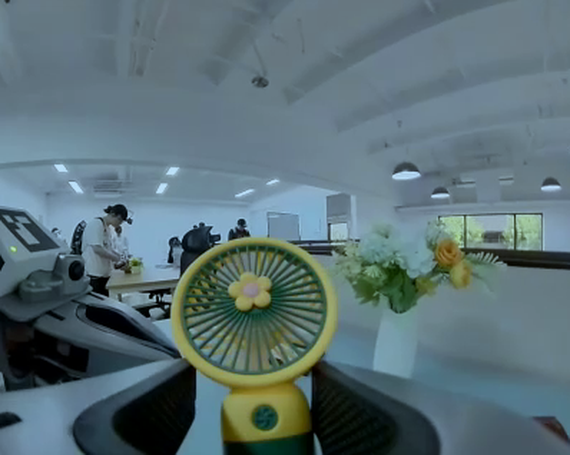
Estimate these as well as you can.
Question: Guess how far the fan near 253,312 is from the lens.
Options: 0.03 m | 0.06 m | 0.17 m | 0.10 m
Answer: 0.10 m

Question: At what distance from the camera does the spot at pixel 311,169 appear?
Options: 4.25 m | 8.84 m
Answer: 4.25 m

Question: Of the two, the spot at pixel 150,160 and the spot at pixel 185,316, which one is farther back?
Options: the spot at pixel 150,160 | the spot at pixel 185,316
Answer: the spot at pixel 150,160

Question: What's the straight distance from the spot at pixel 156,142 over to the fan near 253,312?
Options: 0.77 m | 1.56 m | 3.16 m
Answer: 3.16 m

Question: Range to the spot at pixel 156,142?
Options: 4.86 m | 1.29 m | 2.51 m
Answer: 2.51 m

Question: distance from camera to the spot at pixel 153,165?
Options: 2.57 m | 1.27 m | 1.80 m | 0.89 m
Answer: 2.57 m

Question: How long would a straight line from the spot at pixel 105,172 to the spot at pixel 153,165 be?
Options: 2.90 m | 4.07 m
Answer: 2.90 m

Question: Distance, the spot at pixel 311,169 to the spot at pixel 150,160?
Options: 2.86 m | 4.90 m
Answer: 2.86 m

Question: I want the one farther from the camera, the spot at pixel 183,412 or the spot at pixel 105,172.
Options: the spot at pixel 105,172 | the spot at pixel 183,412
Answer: the spot at pixel 105,172

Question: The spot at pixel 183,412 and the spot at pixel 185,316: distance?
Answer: 0.05 m

